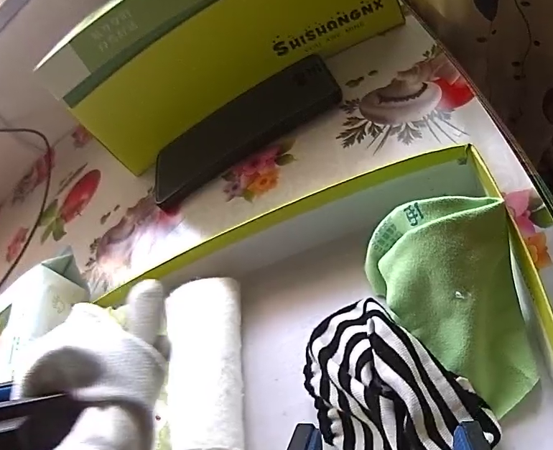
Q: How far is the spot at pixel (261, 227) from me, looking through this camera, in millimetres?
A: Roughly 234 millimetres.
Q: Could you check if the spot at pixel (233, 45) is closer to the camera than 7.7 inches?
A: No.
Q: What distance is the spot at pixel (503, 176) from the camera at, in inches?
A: Roughly 8.1 inches.
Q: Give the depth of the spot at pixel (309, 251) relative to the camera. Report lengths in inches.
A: Close to 9.4 inches.
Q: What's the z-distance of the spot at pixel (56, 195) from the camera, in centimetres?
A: I'd estimate 50.8 centimetres.
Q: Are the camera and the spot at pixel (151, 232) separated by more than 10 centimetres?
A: Yes.
